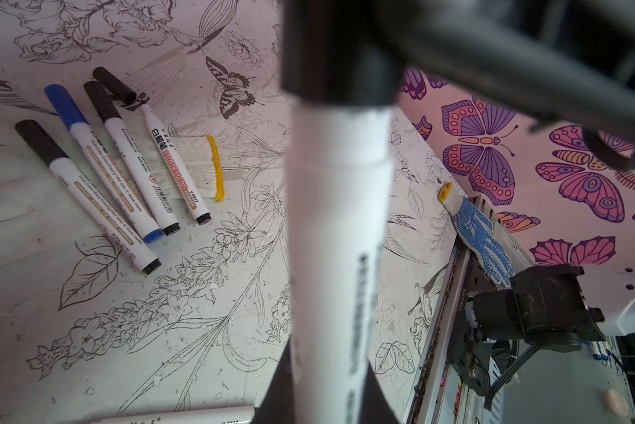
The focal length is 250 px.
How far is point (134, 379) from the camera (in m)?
0.175
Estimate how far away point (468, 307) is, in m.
0.386
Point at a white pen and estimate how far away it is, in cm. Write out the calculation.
Position in the image: (117, 130)
Endpoints: (89, 82), (173, 232)
Size in pixels = sqrt((173 - 89)^2 + (232 - 82)^2) = 172 px
Actual size ≈ 13.7 cm
Distance from the camera = focal length * actual size / size in pixels = 250 * 13.7 / 172 = 19.9 cm
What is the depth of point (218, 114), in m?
0.299
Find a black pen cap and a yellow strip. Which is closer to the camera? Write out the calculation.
Black pen cap: at (95, 90), depth ≈ 20.8 cm
Yellow strip: at (213, 143), depth ≈ 26.6 cm
Compare the depths: 20.8 < 26.6
Closer: black pen cap
